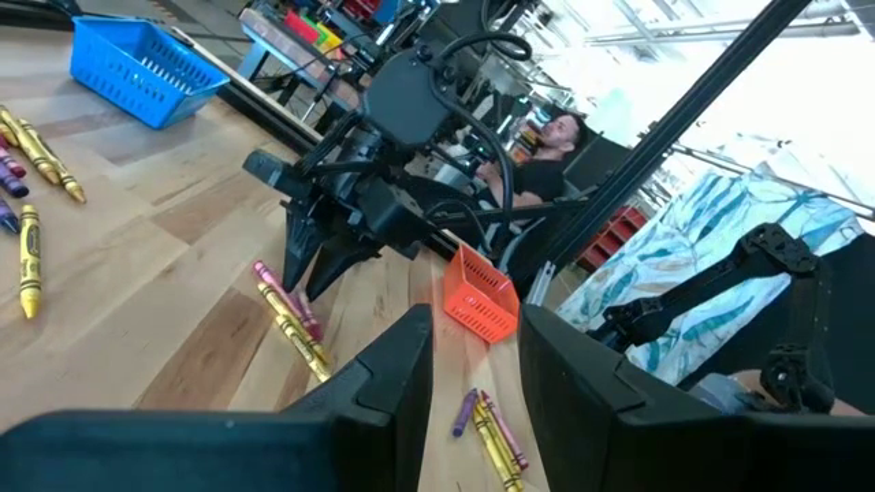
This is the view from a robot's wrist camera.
To push the yellow Crayola crayon seen at [71, 185] toward the pink crayon seen at [260, 267], should I put my hand on the right or left side of the yellow Crayola crayon seen at [71, 185], as seen from the camera? Left.
Cutting the photo along a vertical line between the yellow Crayola crayon seen at [71, 185] and the pink crayon seen at [260, 267], which half, right or left, would the yellow Crayola crayon seen at [71, 185] end up in? Left.
Treating the image as a 2D array with row 0 at the bottom, is the yellow Crayola crayon seen at [71, 185] in a lower-numbered row than the pink crayon seen at [260, 267]? No.
